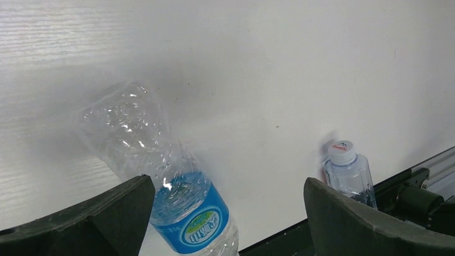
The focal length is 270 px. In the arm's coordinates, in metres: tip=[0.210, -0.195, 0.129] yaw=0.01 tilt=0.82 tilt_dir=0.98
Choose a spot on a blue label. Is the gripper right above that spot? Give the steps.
Blue label: pixel (188, 234)
Spot straight below the gripper: (162, 141)
Gap right in the picture ≈ 0.000 m
Gap up in the picture ≈ -0.066 m
Picture right, in the arm's axes = (cos(yaw), sin(yaw)) = (cos(0.01), sin(0.01)) = (1.000, 0.010)
Picture up, in the arm's axes = (-sin(yaw), cos(yaw)) = (-0.010, 1.000)
Move = gap right * picture right + gap up * picture up = 0.000 * (1.000, 0.010) + (-0.066) * (-0.010, 1.000) = (0.001, -0.066) m
Target = tip + move = (0.210, -0.195) + (0.001, -0.066) = (0.211, -0.261) m
Distance to move = sqrt(0.001^2 + (-0.066)^2) = 0.066 m
Lined up (within 0.02 m)? 0.066 >= 0.02, so no
